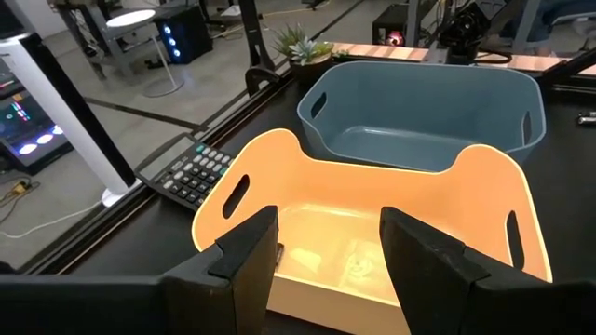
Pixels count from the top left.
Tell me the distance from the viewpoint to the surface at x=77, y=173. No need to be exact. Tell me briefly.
The surface at x=77, y=173 sits 2.46 meters from the camera.

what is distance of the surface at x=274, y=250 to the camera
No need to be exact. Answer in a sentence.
The camera's distance to the surface at x=274, y=250 comes out to 0.10 meters.

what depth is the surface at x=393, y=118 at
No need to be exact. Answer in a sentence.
Looking through the camera, the surface at x=393, y=118 is about 0.57 meters away.

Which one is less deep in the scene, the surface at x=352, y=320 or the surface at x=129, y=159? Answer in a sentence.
In the comparison between the surface at x=352, y=320 and the surface at x=129, y=159, the closer to the camera is the surface at x=352, y=320.

